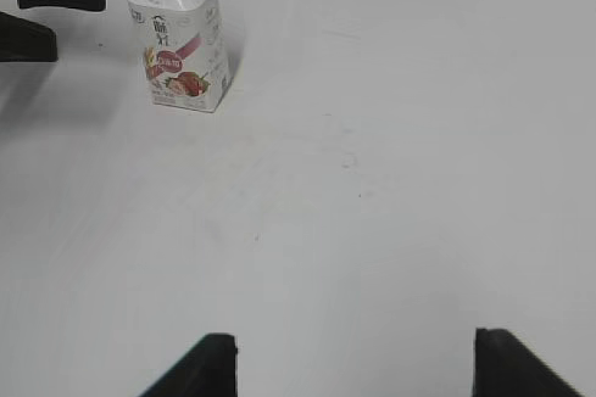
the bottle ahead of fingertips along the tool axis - 35.6 cm
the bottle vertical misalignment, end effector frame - Up by 5.0 cm
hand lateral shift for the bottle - Left by 12.1 cm
